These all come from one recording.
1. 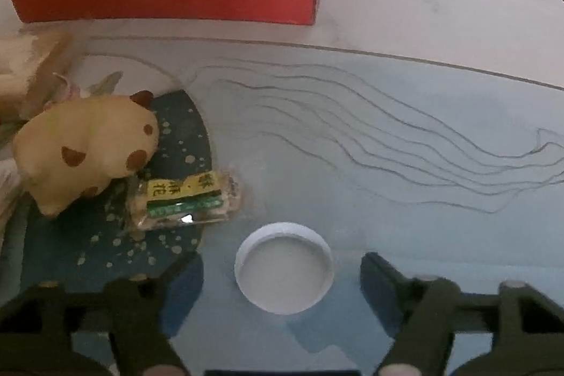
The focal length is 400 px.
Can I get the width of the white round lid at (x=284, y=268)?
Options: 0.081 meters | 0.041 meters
0.041 meters
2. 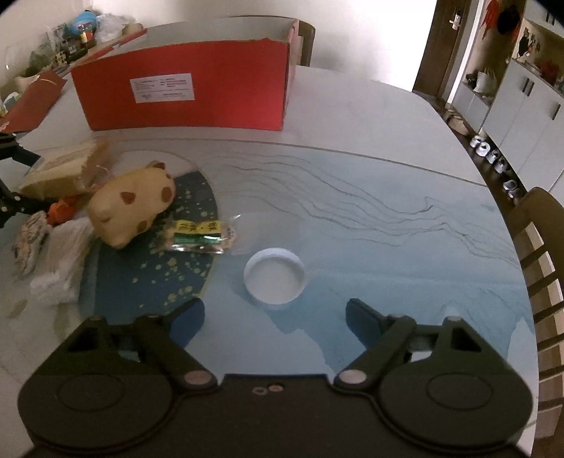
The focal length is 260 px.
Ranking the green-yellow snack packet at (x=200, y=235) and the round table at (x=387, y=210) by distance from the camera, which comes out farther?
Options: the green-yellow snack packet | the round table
the round table
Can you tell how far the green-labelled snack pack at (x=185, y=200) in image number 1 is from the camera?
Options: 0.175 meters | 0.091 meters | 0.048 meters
0.175 meters
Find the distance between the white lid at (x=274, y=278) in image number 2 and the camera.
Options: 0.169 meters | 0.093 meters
0.169 meters
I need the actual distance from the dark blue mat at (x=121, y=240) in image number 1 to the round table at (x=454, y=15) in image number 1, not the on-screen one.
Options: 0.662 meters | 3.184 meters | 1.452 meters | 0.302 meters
0.302 meters
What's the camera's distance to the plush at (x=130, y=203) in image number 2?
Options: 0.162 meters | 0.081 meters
0.162 meters
